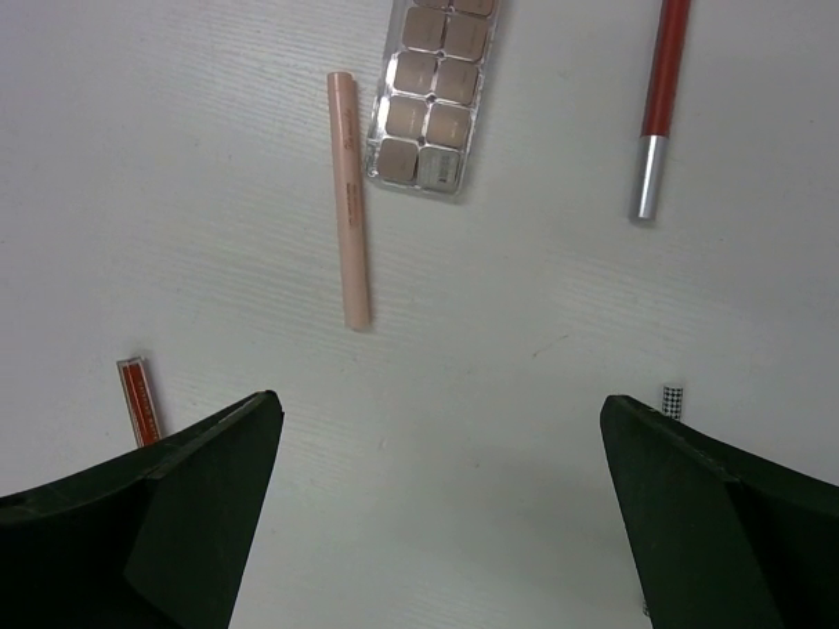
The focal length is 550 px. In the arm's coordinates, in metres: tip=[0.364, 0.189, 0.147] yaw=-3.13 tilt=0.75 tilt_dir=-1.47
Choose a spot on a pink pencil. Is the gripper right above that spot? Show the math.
Pink pencil: pixel (350, 201)
Spot straight below the gripper: (466, 338)
Error right in the image: about -0.058 m
Error up in the image: about 0.072 m
Image right, in the arm's axes = (cos(yaw), sin(yaw)) = (cos(-3.13), sin(-3.13)) = (-1.000, -0.012)
Image up, in the arm's axes = (-sin(yaw), cos(yaw)) = (0.012, -1.000)
Move = error right * image right + error up * image up = -0.058 * (-1.000, -0.012) + 0.072 * (0.012, -1.000) = (0.059, -0.071) m
New position = tip + move = (0.364, 0.189) + (0.059, -0.071) = (0.423, 0.118) m
Length of the move = sqrt(0.059^2 + (-0.071)^2) = 0.092 m
Lined up (within 0.02 m)? 0.092 >= 0.02, so no
